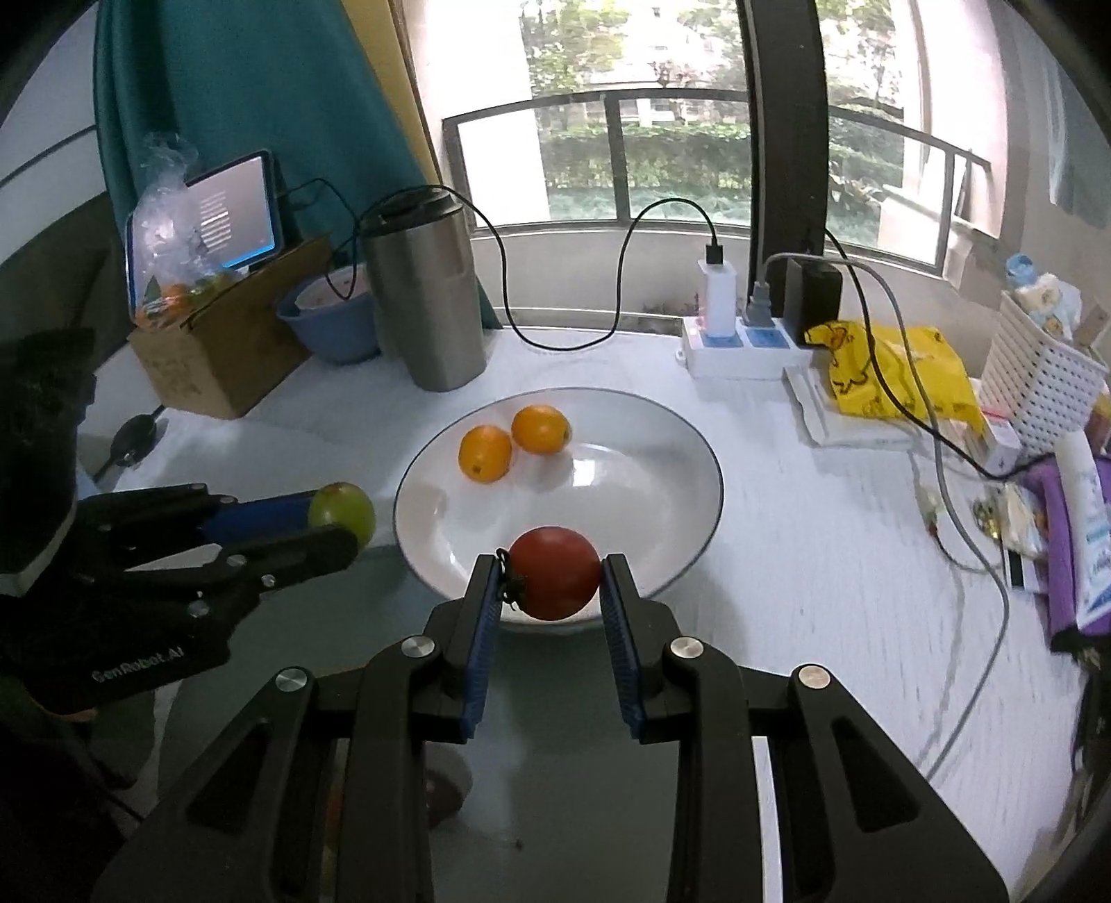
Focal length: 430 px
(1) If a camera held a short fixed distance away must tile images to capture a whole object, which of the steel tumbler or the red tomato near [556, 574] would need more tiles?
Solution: the steel tumbler
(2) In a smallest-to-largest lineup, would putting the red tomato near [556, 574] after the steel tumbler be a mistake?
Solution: yes
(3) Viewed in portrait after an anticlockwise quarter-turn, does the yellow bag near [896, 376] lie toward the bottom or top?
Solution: top
